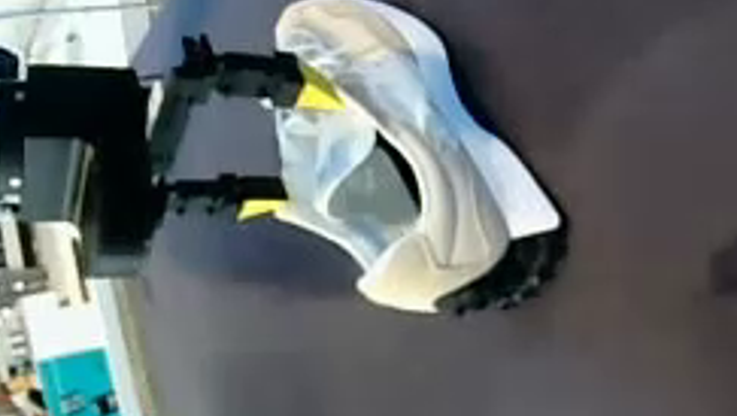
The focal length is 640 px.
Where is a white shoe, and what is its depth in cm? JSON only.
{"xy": [450, 232], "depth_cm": 34.8}
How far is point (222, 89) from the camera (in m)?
0.324
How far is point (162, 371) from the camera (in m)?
1.104
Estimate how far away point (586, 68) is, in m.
0.339
